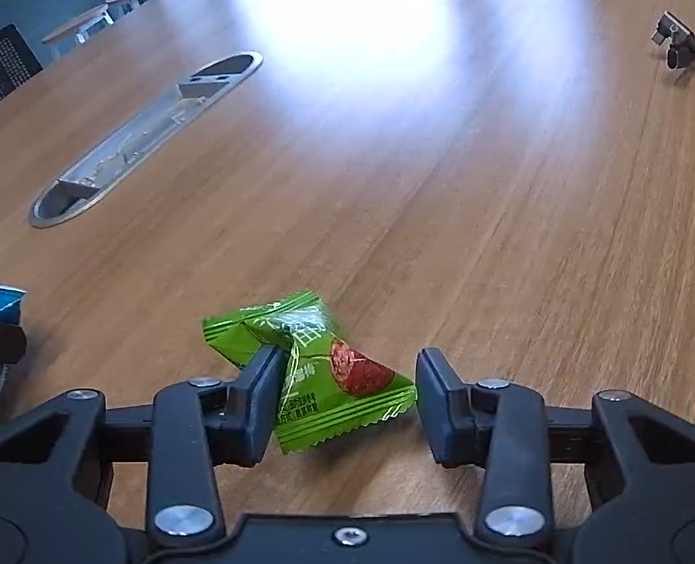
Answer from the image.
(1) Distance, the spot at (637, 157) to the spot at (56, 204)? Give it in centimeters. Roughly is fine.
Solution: 39 centimeters
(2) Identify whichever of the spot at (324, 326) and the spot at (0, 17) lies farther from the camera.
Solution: the spot at (0, 17)
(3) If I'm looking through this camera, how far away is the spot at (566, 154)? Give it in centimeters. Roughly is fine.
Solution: 25 centimeters
